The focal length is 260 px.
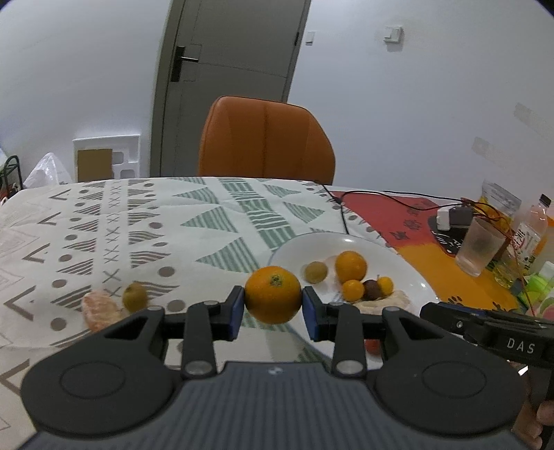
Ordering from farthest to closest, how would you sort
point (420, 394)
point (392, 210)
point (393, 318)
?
point (392, 210)
point (393, 318)
point (420, 394)

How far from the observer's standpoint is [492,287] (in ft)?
1.277

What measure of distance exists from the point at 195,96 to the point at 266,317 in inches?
64.16

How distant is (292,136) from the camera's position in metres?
0.825

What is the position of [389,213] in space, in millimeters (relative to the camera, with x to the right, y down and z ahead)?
(274, -41, 572)

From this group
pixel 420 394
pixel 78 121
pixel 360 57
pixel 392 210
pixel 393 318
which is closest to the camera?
pixel 420 394

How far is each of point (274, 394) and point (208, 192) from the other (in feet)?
1.358

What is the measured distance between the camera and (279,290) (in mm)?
134

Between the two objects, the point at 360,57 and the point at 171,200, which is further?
the point at 360,57

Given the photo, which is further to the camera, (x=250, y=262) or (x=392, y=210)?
(x=392, y=210)

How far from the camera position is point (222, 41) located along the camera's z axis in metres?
1.259

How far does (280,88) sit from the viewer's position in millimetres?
1599

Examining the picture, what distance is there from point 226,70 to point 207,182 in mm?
1309

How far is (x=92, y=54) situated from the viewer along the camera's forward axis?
0.951m

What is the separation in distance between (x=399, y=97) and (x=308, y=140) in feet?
1.562

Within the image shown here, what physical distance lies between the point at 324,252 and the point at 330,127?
1181mm

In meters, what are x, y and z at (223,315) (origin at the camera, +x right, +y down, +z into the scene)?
(-0.021, 0.035, 0.102)

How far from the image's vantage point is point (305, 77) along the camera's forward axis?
56.95 inches

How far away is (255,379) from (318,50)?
1710 millimetres

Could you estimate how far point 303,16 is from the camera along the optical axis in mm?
1320

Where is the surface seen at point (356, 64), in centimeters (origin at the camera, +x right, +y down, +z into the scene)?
(41.2, -83.6, 105.1)

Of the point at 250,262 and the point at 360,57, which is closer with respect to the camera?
the point at 250,262

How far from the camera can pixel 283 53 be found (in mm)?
1456
